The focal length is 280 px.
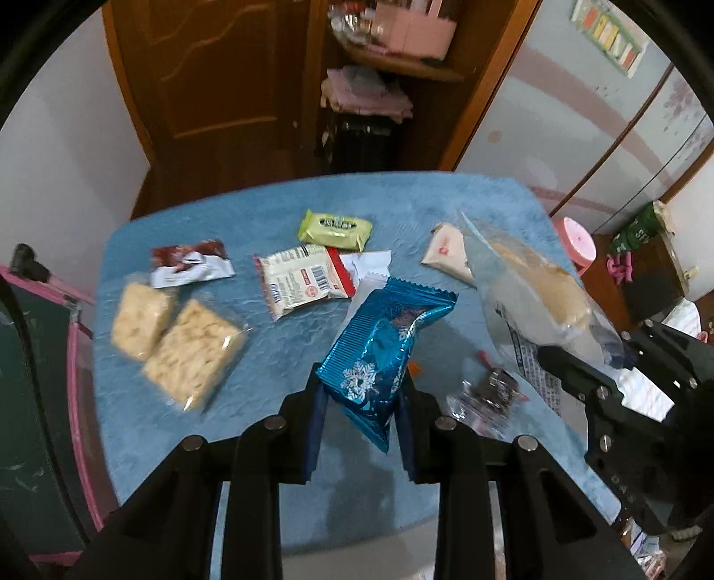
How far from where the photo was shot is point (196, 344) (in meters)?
0.20

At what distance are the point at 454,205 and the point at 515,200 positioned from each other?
13.3 cm

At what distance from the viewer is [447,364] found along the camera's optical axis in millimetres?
253

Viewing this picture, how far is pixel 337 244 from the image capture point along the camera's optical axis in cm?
27.0

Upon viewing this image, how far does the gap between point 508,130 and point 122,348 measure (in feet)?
3.28

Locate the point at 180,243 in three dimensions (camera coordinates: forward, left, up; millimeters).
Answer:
(259, 197, 67)

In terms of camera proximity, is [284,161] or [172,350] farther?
[284,161]

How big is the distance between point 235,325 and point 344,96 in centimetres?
89.5

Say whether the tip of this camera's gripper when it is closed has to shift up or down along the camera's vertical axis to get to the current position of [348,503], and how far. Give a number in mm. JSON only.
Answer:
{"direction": "down", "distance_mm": 142}

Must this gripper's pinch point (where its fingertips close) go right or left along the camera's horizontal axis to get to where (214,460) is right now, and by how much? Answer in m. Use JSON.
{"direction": "left", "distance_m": 0.043}

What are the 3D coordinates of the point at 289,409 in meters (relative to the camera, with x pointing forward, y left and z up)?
(0.087, 0.022, -0.037)

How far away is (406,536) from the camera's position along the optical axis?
184mm

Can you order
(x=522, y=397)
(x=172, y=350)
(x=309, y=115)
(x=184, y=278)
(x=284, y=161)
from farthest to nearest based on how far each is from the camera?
1. (x=284, y=161)
2. (x=309, y=115)
3. (x=522, y=397)
4. (x=184, y=278)
5. (x=172, y=350)

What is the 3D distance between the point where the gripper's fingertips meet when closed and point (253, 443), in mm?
69

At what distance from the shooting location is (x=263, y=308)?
0.25 metres

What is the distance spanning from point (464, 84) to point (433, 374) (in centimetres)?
72.9

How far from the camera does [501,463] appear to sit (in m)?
0.06

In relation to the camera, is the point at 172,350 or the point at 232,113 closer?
the point at 172,350

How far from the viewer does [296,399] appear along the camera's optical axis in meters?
0.09

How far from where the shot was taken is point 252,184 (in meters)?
1.14

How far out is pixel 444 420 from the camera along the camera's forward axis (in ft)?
0.26

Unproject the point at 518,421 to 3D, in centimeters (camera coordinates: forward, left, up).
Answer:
(23.9, -17.8, -12.9)

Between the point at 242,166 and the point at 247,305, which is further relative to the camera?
the point at 242,166

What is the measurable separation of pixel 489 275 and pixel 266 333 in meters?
0.19

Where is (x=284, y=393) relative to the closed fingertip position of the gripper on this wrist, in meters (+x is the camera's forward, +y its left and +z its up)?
(0.093, 0.060, -0.044)

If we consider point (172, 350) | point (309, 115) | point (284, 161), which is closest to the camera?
point (172, 350)

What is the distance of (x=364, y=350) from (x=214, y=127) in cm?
144.4
